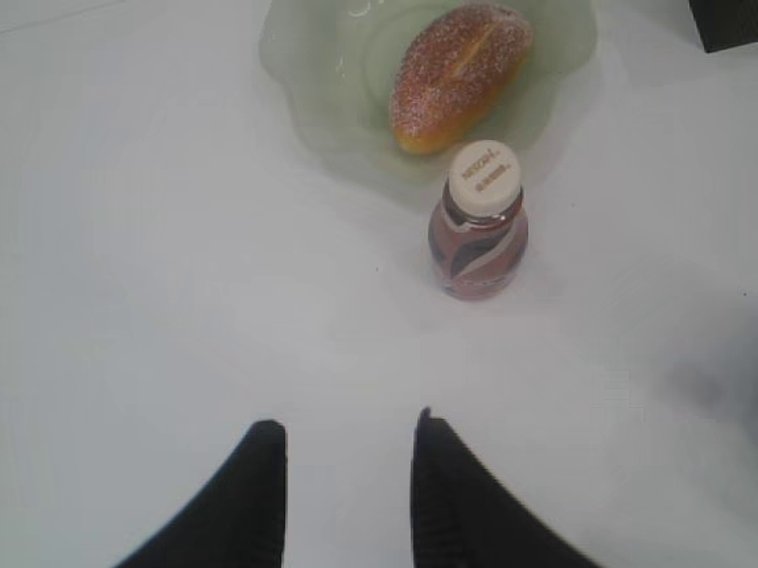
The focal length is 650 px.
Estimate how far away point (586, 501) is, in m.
0.41
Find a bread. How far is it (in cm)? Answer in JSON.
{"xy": [457, 69], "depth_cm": 40.8}
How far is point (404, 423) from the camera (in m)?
0.43
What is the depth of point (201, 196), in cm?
49.2
